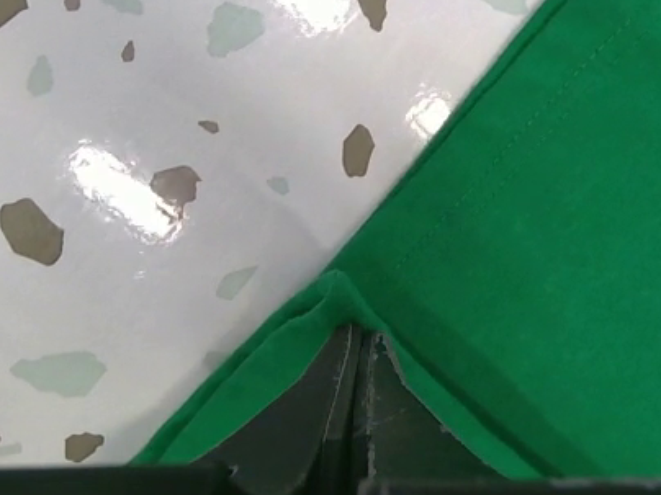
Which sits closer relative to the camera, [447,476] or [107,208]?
[447,476]

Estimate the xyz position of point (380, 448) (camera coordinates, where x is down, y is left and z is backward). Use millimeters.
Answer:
(25, -6, -81)

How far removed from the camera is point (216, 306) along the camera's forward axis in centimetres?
18.2

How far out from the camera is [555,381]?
0.609 ft

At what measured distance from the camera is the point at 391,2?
0.160m

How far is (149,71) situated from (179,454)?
0.109 meters

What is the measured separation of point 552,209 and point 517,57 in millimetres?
43

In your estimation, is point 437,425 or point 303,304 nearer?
point 437,425

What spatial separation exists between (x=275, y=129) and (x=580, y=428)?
5.01 inches

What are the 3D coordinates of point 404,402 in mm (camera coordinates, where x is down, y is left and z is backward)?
(24, -12, -98)

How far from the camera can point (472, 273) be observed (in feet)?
0.581

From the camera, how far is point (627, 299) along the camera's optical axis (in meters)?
0.179

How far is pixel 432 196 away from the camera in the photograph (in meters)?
0.171

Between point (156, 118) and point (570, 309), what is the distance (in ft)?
0.413

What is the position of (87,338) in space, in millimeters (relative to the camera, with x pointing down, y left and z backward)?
(25, 67, -185)

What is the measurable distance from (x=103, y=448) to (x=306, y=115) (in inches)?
4.48

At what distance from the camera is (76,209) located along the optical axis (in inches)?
6.91

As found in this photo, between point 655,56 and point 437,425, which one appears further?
point 655,56

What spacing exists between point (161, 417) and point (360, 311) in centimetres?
6.8

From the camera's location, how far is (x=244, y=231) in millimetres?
176

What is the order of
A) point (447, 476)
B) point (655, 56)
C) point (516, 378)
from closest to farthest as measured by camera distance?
point (447, 476) → point (655, 56) → point (516, 378)

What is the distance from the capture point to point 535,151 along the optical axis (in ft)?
0.551

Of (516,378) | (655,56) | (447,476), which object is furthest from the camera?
(516,378)
